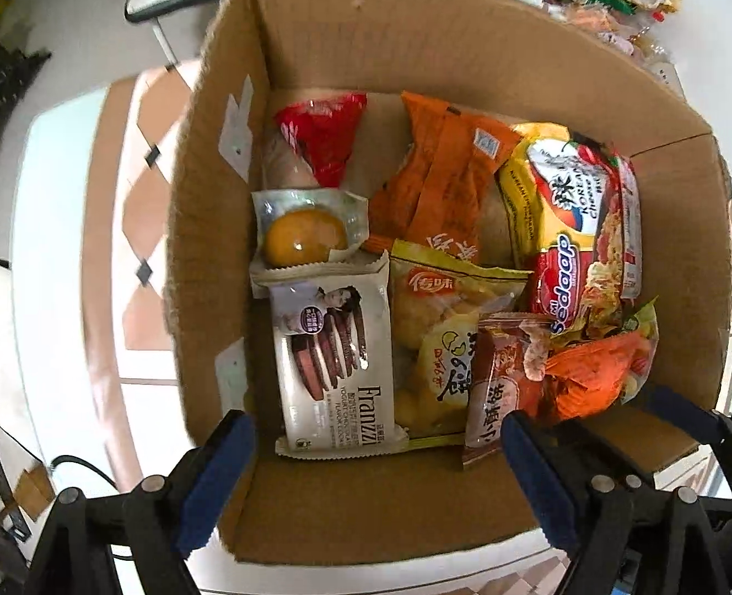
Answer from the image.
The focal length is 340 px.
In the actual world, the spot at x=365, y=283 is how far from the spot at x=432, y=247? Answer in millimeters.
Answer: 51
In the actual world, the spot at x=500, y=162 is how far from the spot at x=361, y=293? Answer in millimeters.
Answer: 109
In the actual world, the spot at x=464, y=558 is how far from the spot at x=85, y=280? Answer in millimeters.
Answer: 388
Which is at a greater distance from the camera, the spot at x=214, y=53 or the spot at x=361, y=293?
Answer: spot at x=361, y=293
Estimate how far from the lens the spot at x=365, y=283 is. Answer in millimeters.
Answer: 166
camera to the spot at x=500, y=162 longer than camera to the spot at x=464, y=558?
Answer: nope
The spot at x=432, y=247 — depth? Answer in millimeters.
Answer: 191
